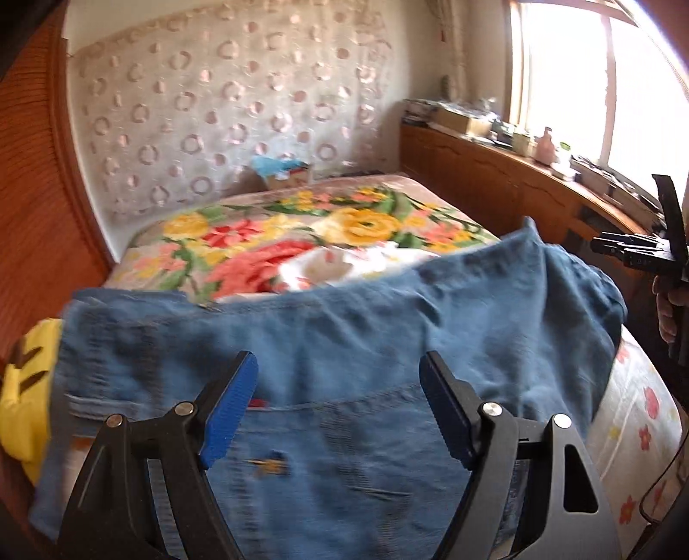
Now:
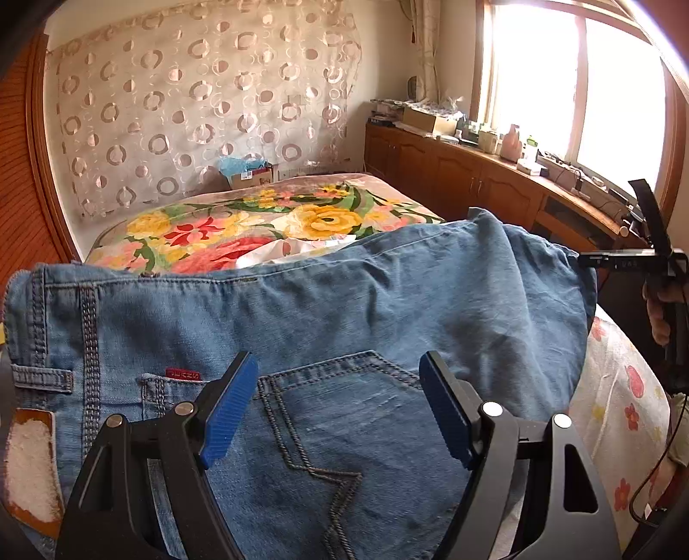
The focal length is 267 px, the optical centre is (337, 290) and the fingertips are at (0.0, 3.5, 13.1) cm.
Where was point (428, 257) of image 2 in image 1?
[477, 289]
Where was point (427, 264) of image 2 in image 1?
[476, 296]
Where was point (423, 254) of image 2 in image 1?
[473, 286]
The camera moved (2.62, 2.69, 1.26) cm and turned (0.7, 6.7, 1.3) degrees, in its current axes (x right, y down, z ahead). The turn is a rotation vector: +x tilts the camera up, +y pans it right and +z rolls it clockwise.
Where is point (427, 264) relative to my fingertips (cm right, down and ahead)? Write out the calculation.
Match in image 1: (476, 296)
Lens distortion: noticeable, but triangulation still works here
With the camera's turn undone = (476, 296) rotated by (-0.7, -6.7, -1.3) degrees = (439, 296)
Disparity in y = 296 - 264 = 32 px
Pixels from centre = 296 - 290 = 6 px
Depth = (focal length * move down - pixels from centre * move ahead) / disparity = (267 * 2.69 - 6 * 1.26) / 32 = (718.23 - 7.56) / 32 = 710.67 / 32 = 22.2 cm
Right of the camera: about 7.9 cm
Down from the camera: about -2.3 cm
Offset = (right, down, depth) - fingertips = (7.9, -2.3, 22.2) - (0.0, 3.5, 13.1) = (7.9, -5.8, 9.1) cm
Between the fingers? no
